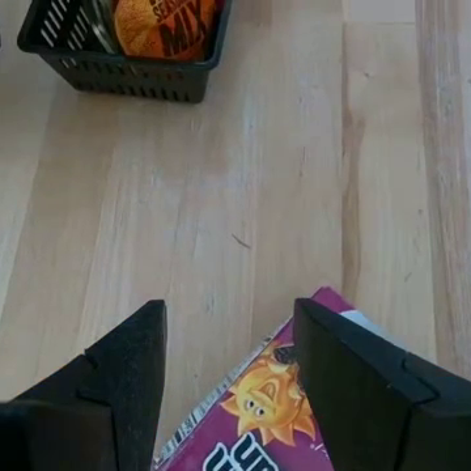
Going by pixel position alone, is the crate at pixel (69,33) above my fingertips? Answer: Yes.
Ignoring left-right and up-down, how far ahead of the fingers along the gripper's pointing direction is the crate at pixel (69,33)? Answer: Something like 197 millimeters.
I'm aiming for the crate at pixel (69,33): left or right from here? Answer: My answer: left.
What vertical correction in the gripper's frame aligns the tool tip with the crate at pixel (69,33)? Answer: Shift 87 millimeters up.
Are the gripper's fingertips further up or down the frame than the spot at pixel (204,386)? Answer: The gripper's fingertips are further up in the frame.
